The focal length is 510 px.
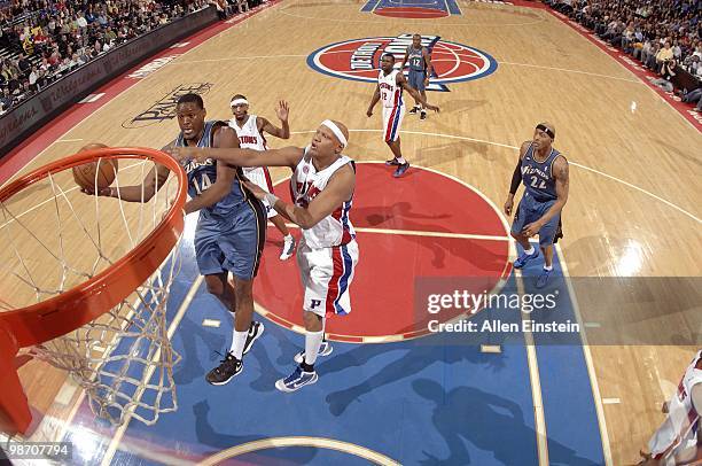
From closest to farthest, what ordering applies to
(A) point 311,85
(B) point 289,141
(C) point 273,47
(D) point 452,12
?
(B) point 289,141
(A) point 311,85
(C) point 273,47
(D) point 452,12

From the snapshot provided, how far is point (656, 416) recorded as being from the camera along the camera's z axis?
4.30 metres

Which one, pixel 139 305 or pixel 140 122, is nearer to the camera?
pixel 139 305

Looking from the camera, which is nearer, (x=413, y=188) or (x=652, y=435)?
(x=652, y=435)

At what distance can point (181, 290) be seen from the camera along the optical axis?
566 cm

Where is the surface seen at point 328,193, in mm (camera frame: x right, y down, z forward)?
(-159, -282, 3605)

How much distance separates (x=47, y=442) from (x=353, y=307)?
9.61ft

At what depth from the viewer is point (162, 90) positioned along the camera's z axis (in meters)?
12.4

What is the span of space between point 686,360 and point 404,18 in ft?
58.4

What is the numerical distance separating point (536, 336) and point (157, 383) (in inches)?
143

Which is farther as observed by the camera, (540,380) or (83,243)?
(83,243)

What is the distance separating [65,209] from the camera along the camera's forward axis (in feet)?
24.7

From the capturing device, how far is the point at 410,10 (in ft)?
70.2

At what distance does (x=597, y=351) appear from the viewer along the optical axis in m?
4.88

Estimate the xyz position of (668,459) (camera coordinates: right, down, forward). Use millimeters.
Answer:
(2210, 1579, 3525)

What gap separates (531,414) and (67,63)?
541 inches

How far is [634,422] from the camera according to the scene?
166 inches

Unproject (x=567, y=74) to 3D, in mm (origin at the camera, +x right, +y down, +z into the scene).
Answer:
(5783, -4249, 13531)

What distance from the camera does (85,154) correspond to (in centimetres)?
329

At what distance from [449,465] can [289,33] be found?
1657 centimetres

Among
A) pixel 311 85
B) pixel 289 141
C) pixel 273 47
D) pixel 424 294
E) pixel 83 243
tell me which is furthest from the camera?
pixel 273 47

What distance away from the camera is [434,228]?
6652mm

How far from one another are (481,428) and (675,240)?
14.1ft
